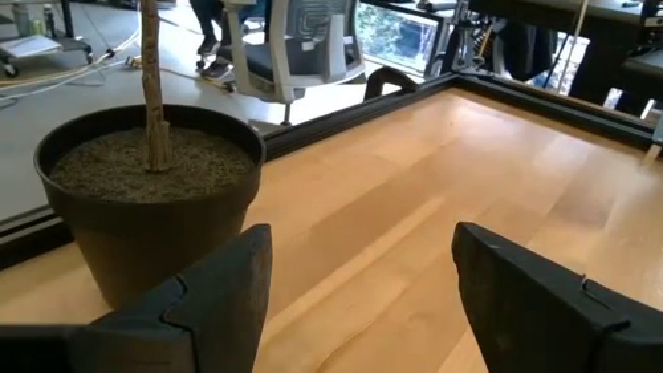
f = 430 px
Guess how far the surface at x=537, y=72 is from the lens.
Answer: about 2430 millimeters
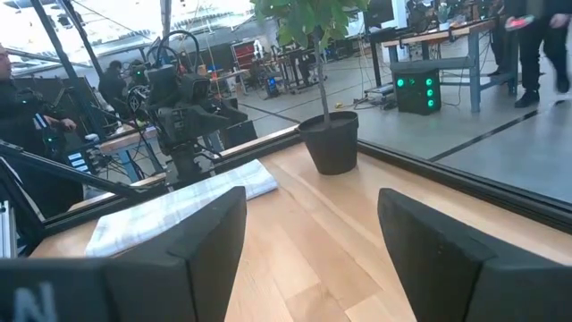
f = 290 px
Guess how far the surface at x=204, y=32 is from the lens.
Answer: about 4488 millimeters
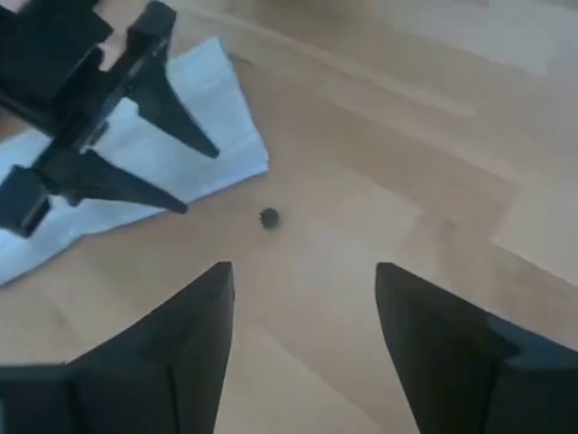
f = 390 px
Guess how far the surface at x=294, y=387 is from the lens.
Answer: about 263 millimeters
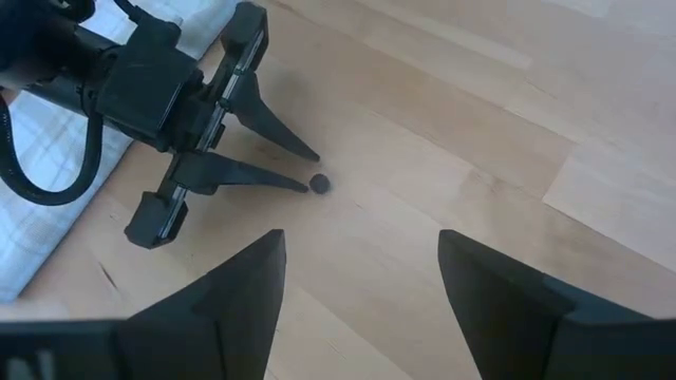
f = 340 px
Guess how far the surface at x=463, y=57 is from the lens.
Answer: about 264 millimeters
